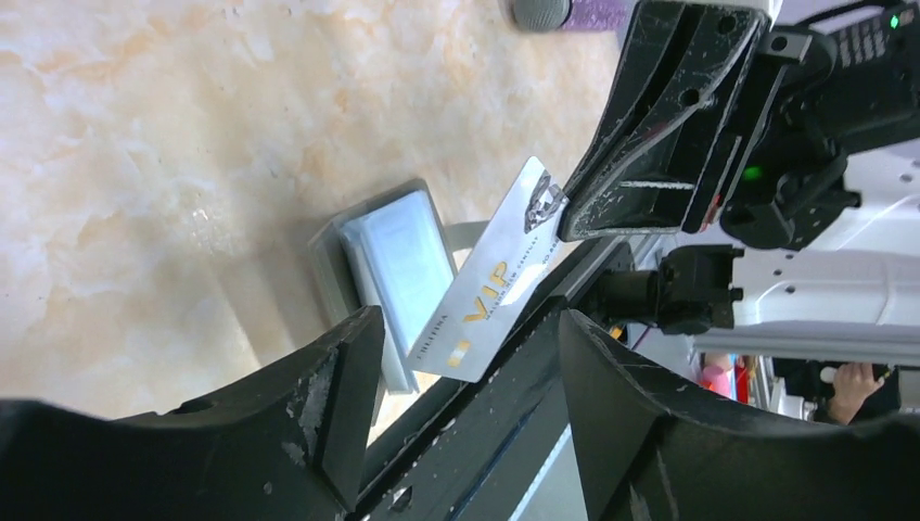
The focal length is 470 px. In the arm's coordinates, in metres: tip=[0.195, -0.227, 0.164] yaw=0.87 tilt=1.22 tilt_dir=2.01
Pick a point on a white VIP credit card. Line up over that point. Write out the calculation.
White VIP credit card: pixel (502, 271)
Spot straight below the gripper: (252, 325)
Offset right in the picture ≈ 0.030 m
Offset up in the picture ≈ 0.019 m
Picture right, in the arm's axes = (cos(yaw), sin(yaw)) = (cos(0.87), sin(0.87)) = (0.645, 0.764)
Picture up, in the arm's axes = (-sin(yaw), cos(yaw)) = (-0.764, 0.645)
Move = offset right · picture right + offset up · picture up = 0.030 · (0.645, 0.764) + 0.019 · (-0.764, 0.645) = (0.005, 0.035) m
Goal = tip + move = (0.195, -0.227) + (0.005, 0.035) = (0.200, -0.192) m
Length of the move = √(0.005² + 0.035²) = 0.035 m
Lined up before the move (within 0.02 m)? 0.035 ≥ 0.02, so no
